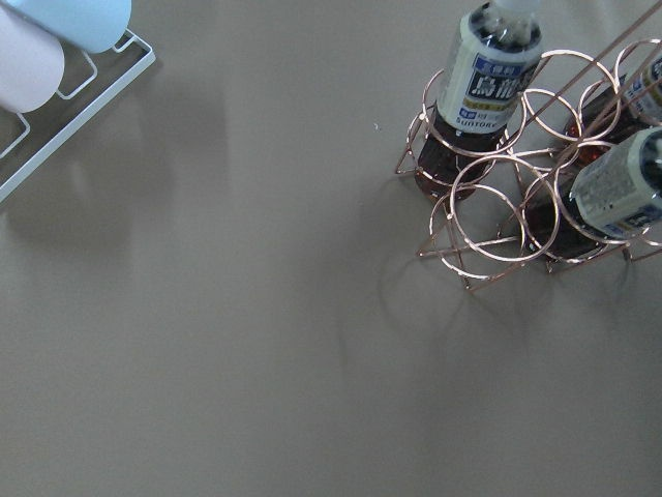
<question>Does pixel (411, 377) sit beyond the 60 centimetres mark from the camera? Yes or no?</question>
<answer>No</answer>
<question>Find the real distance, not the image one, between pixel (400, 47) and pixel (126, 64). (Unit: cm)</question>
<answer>approx 30.3 centimetres</answer>
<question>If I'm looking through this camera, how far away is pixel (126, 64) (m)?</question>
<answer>Close to 0.511 metres.</answer>
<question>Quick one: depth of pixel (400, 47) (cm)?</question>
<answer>Its depth is about 55.4 centimetres.</answer>
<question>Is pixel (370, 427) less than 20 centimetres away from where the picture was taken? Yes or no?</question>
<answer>No</answer>
